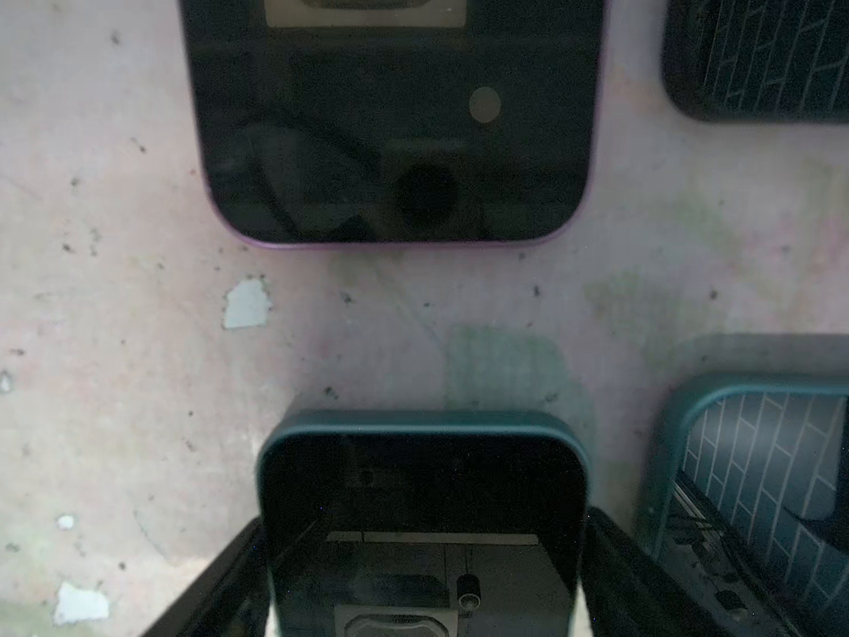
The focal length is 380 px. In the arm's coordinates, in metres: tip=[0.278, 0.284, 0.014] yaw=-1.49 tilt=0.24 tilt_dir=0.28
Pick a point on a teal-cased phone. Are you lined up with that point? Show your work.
Teal-cased phone: pixel (422, 486)
Going straight down, the gripper lands at: (417, 532)
Gap right in the picture: about 0.003 m
Gap up in the picture: about 0.019 m
Picture right, in the arm's axes = (cos(yaw), sin(yaw)) = (cos(-1.49), sin(-1.49)) = (0.081, -0.997)
Picture up, in the arm's axes = (-sin(yaw), cos(yaw)) = (0.997, 0.081)
Move = gap right * picture right + gap up * picture up = 0.003 * (0.081, -0.997) + 0.019 * (0.997, 0.081) = (0.019, -0.001) m
Target = tip + move = (0.278, 0.284) + (0.019, -0.001) = (0.297, 0.283) m
Length of the move = sqrt(0.019^2 + (-0.001)^2) = 0.019 m
Lined up (within 0.02 m)? 0.019 < 0.02, so yes
